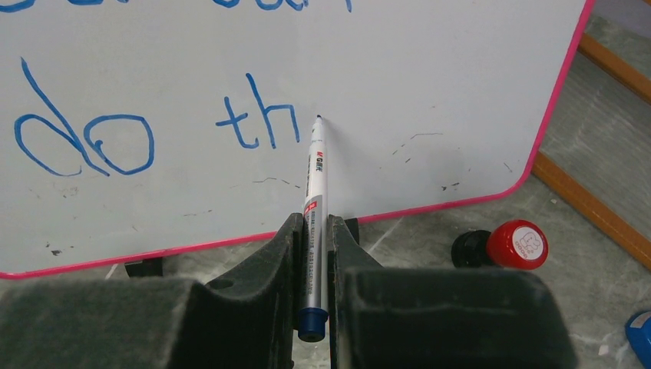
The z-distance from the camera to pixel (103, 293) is 3.4cm.
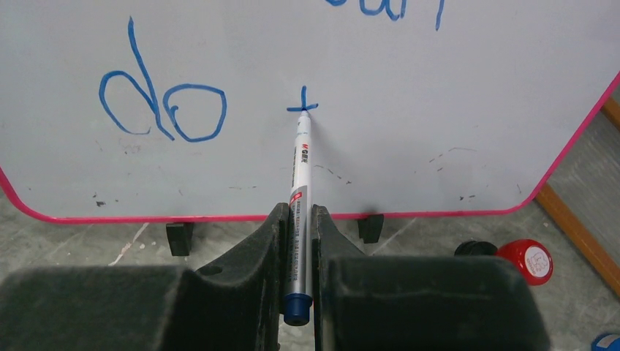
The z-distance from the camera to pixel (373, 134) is 22.4cm.
